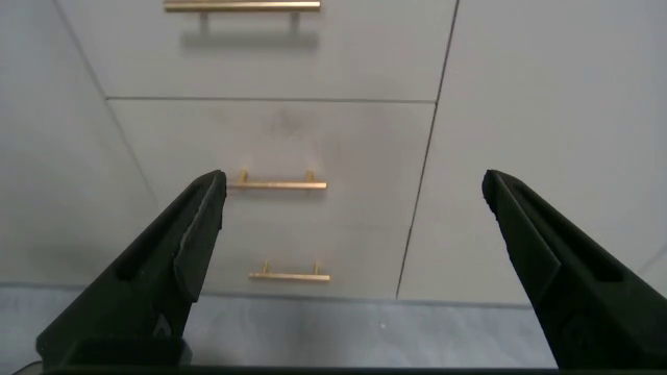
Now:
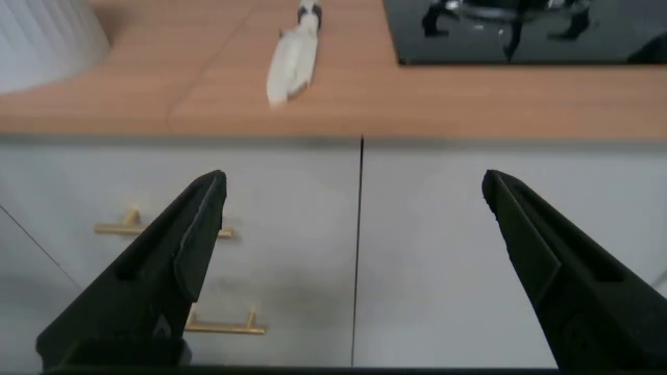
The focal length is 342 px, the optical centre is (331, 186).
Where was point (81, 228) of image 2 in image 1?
[138, 38]
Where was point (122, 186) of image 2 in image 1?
out of view
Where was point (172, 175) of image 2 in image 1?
out of view
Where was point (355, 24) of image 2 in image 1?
out of view
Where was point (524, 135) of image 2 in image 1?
out of view
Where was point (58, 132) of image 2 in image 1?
out of view
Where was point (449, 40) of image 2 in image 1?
out of view
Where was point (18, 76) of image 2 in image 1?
out of view
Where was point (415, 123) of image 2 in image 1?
out of view
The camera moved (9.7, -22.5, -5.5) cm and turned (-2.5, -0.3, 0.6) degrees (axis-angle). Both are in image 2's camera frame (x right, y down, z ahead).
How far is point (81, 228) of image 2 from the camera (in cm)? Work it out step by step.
In image 1: (138, 38)
Lens distortion: small
Corrected for the turn = (138, 38) rotated by (2.5, 0.3, -0.6) degrees = (135, 22)
Disparity in y = 22 − 228 = -206 px
Pixels from centre = 22 − 186 = -164 px
Depth = (focal length × move down − pixels from centre × move ahead) ÷ disparity = (342 × (-22.5) − (-164) × (-5.5)) ÷ (-206) = (-7695 − 902) ÷ (-206) = -8597 ÷ (-206) = 41.7 cm
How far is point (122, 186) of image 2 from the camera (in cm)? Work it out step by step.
In image 1: out of view, so can't triangulate
Depth by eye ≈ 35.2 cm
